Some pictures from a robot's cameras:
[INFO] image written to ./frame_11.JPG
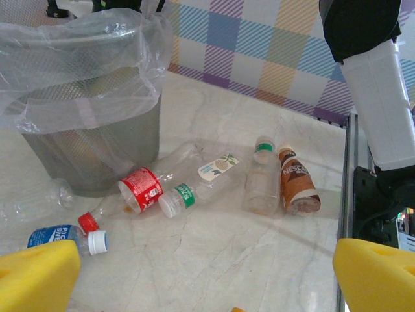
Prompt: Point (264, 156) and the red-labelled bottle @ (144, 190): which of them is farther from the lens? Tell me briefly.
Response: That would be point (264, 156).

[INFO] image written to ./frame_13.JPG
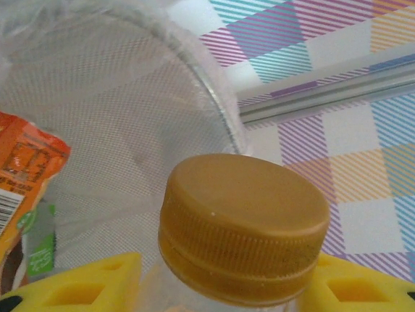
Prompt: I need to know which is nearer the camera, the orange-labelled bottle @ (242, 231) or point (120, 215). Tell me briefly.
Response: It's the orange-labelled bottle @ (242, 231).

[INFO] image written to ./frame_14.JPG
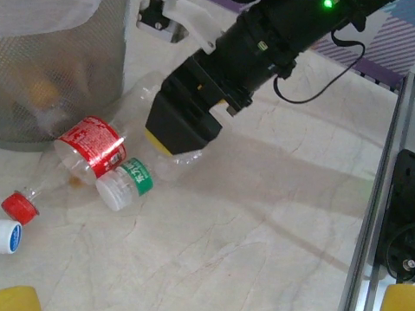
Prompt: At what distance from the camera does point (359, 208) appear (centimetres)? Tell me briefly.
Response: Close to 43.8 centimeters.

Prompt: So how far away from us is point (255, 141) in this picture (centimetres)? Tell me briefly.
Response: It's roughly 47.0 centimeters from the lens.

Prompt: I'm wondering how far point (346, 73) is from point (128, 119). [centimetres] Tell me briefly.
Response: I'd say 39.2 centimeters.

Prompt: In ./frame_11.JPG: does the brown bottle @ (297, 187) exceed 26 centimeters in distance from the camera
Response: yes

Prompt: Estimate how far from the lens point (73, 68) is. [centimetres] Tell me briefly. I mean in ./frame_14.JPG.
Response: It's about 33.5 centimeters away.

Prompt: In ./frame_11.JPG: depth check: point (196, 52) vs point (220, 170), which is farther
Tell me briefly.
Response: Point (196, 52) is deeper.

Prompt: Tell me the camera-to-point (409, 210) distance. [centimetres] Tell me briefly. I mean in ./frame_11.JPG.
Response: About 47.7 centimeters.

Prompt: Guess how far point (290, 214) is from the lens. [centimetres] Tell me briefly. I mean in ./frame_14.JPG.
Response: Point (290, 214) sits about 41.3 centimeters away.

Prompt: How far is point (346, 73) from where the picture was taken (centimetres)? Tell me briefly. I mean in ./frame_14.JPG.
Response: Depth: 60.3 centimeters.

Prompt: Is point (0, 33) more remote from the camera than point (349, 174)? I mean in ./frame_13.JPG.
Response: no

